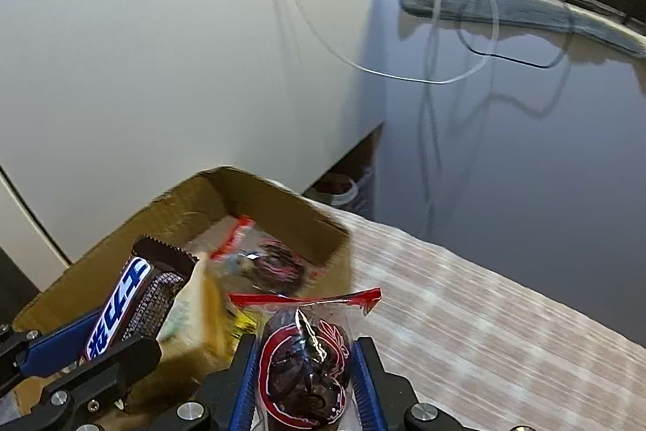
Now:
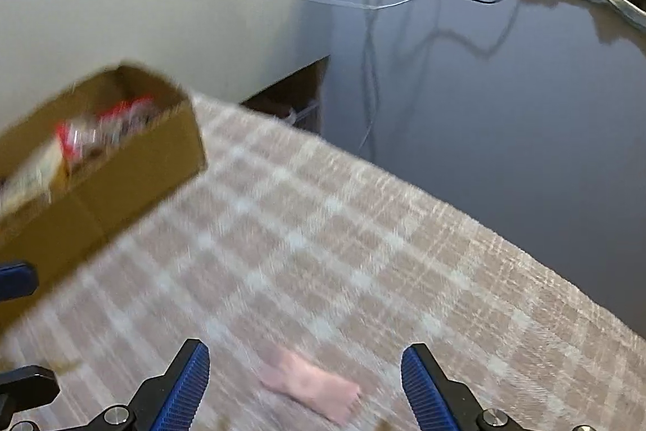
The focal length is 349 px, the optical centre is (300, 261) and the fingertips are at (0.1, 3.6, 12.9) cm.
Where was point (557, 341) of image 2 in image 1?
[612, 386]
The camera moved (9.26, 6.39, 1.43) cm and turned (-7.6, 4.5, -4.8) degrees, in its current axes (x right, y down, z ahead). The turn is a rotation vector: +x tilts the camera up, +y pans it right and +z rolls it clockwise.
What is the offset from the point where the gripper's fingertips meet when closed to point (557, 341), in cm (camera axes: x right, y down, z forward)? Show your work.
Match in image 1: (612, 386)
Lens distortion: too large to triangulate
Depth ≈ 17.9 cm
Right of the camera ≈ 16.9 cm
Down from the camera ≈ 5.2 cm
From the fingertips = (right, down, depth) - fingertips = (16.9, 5.2, 17.9) - (0.1, 3.6, 12.9) = (16.8, 1.6, 5.0) cm
Would the fingertips close on that exact spot? no
